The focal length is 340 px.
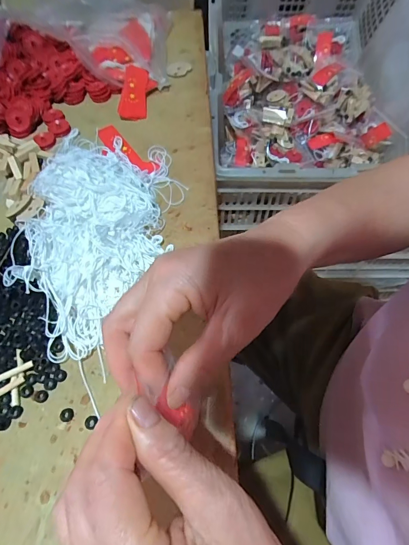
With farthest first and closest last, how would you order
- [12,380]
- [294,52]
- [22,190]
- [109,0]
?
[294,52] → [109,0] → [22,190] → [12,380]

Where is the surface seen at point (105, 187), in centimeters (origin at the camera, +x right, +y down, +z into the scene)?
(-10.3, -8.9, 35.2)

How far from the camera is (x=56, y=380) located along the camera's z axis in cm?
28.4

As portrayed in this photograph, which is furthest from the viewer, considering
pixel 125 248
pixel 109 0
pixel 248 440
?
pixel 248 440

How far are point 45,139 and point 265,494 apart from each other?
1.620ft

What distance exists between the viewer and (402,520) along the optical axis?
0.733 ft

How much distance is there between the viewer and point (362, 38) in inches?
26.45

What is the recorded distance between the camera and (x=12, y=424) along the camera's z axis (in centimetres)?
26.7

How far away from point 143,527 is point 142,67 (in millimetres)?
525

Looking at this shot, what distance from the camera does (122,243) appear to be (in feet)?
1.07

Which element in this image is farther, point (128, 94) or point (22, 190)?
point (128, 94)

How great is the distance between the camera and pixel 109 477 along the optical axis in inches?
5.46

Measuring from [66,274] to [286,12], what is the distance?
70.4 cm

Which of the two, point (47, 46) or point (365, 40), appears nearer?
point (47, 46)

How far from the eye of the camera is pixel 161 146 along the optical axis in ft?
1.38

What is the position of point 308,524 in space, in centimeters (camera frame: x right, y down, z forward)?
(10.3, 25.0, 33.4)

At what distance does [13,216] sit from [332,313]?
0.41 m

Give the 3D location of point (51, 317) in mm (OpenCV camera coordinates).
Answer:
(-139, 41, 309)

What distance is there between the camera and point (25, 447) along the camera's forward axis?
259mm

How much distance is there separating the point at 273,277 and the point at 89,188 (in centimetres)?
24.0

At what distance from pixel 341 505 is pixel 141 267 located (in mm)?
269

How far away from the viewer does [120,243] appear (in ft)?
1.07

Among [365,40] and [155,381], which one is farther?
[365,40]
